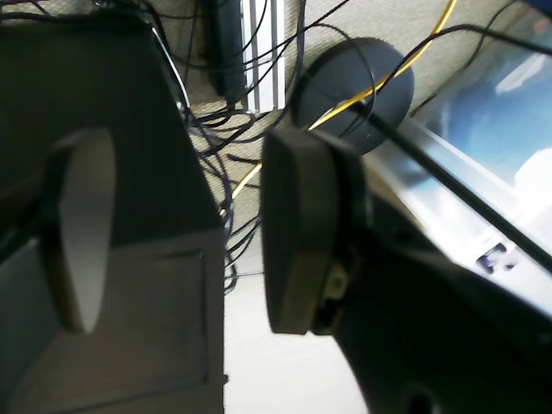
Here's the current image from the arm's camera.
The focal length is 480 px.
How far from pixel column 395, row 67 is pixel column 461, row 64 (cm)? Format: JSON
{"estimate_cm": 8.6}
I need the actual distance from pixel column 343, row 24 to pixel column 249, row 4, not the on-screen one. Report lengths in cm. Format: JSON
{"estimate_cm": 11.0}
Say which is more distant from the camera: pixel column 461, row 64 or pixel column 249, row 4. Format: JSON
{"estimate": "pixel column 461, row 64"}
